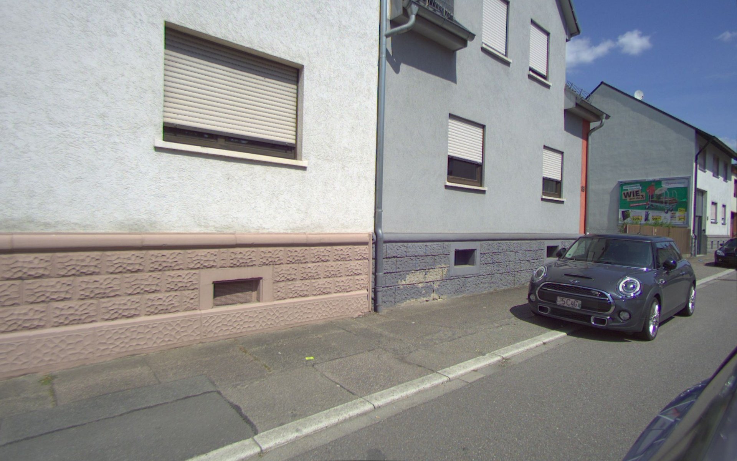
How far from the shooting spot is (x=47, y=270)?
357cm

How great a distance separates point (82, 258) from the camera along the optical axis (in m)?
3.73

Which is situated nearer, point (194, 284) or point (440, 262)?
point (194, 284)

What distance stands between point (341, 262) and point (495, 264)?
4.27 meters

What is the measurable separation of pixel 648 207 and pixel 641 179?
1750 millimetres

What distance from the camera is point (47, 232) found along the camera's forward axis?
11.7 feet

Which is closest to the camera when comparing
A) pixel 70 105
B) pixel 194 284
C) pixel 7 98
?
pixel 7 98

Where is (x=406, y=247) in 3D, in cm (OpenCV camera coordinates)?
(74, 37, 660)

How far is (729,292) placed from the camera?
9.58 metres

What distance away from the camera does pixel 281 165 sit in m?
5.13

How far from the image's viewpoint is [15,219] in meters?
3.47

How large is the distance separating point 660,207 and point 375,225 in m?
25.0

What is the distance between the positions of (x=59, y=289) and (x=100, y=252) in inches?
17.9

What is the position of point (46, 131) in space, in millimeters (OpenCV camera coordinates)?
(-2997, -863, 3605)

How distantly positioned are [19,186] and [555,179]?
38.1 feet

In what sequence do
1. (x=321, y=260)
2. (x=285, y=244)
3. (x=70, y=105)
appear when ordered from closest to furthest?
1. (x=70, y=105)
2. (x=285, y=244)
3. (x=321, y=260)

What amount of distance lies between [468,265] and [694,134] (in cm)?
2312

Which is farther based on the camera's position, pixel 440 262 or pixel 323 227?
pixel 440 262

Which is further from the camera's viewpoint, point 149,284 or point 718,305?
point 718,305

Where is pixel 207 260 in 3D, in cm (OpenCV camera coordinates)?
(-185, 39, 450)

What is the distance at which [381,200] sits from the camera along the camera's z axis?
6094 millimetres

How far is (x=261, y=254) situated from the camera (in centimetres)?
493

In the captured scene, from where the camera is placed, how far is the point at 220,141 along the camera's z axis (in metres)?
4.74
